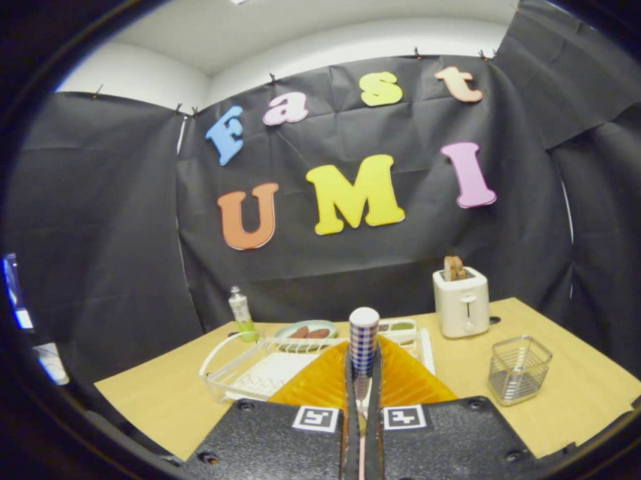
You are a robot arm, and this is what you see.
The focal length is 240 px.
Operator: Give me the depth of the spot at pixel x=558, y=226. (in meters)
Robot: 0.625 m.
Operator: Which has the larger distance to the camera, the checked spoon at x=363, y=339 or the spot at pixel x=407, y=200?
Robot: The spot at pixel x=407, y=200.
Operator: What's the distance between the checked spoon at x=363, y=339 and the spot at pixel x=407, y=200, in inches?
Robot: 34.1 in.
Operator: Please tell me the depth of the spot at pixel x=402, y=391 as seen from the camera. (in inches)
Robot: 3.0 in.
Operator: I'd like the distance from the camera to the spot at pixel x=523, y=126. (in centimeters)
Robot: 65.1 cm.
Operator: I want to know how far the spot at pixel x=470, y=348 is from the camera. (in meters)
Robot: 0.426 m.
